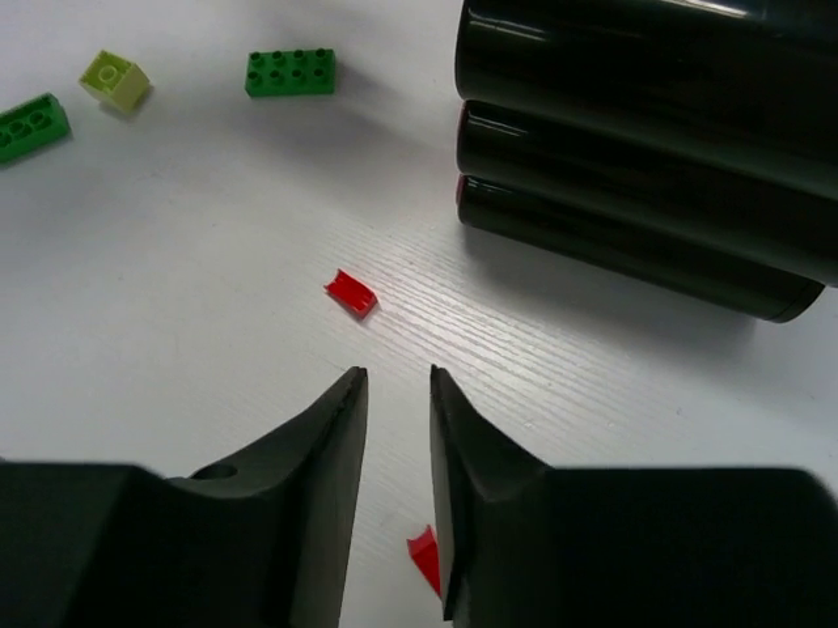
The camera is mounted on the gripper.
If this photo is mirrored horizontally, which side of the small green tile at <280, 72> will the small lime brick at <114, 81> be on, left or right?
right

Is pulling the small lime brick at <114, 81> to the right in the photo a way to move it away from the small green tile at <280, 72>?
no

